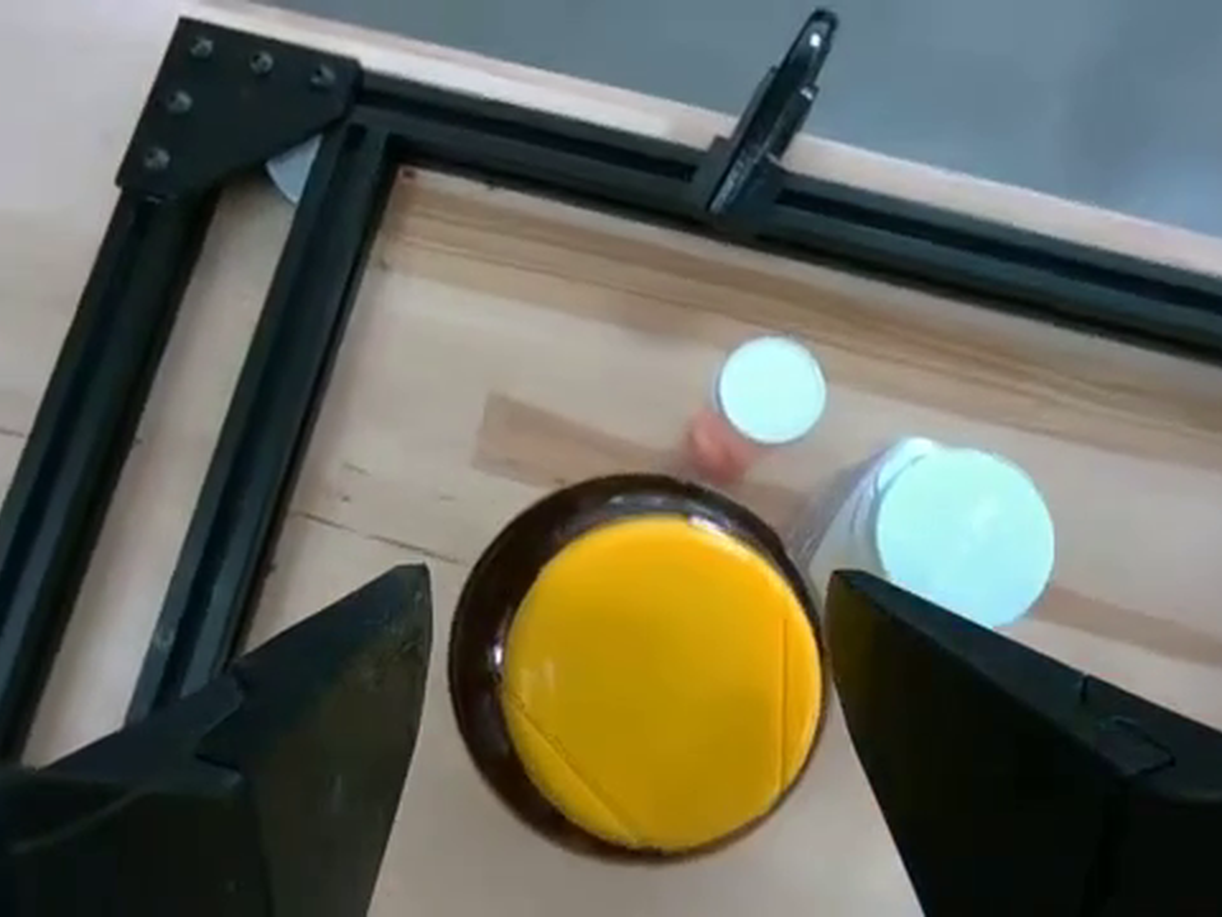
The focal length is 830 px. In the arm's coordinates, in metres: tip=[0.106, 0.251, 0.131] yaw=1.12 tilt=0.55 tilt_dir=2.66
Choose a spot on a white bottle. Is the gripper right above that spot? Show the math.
White bottle: at (961, 533)
Spot straight below the gripper: (599, 622)
Error right in the picture ≈ 0.073 m
Error up in the picture ≈ 0.017 m
Picture right, in the arm's axes = (cos(yaw), sin(yaw)) = (cos(1.12), sin(1.12)) = (0.436, 0.900)
Picture up, in the arm's axes = (-sin(yaw), cos(yaw)) = (-0.900, 0.436)
Move = error right × picture right + error up × picture up = 0.073 × (0.436, 0.900) + 0.017 × (-0.900, 0.436) = (0.017, 0.073) m
Target = tip + move = (0.106, 0.251) + (0.017, 0.073) = (0.123, 0.324) m
Distance to move = √(0.017² + 0.073²) = 0.075 m
Lined up (within 0.02 m)? 0.075 ≥ 0.02, so no
